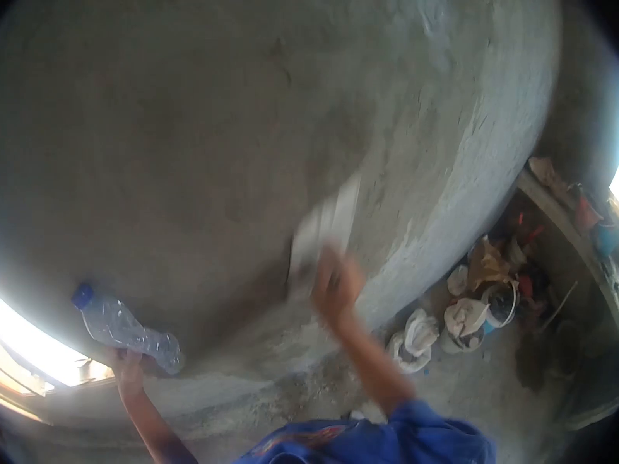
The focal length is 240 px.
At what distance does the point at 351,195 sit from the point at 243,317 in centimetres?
26.5

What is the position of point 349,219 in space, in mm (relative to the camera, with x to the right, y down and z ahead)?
(58, -18, 342)

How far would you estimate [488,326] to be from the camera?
112.6 centimetres

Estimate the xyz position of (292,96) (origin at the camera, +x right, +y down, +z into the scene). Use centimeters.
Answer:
(-1.3, -11.6, 18.1)

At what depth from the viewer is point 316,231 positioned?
12.55 inches

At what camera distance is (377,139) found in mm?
269

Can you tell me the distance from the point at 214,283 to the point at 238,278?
34mm

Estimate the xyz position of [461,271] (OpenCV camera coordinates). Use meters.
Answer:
(1.173, 0.299, 1.543)

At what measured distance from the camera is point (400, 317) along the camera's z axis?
139.3 cm

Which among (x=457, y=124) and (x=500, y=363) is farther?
(x=500, y=363)

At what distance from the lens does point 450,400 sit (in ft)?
3.396

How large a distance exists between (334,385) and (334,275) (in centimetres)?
122.1

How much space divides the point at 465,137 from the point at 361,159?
290mm

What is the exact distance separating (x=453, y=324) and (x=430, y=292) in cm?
42.7

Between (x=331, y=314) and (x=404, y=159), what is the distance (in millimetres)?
254

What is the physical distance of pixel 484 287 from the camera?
129.6 centimetres

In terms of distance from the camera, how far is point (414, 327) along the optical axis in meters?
1.304

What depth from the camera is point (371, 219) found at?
386 mm

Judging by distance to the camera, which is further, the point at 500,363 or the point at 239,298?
the point at 500,363

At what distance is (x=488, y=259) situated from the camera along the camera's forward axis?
1.342 meters
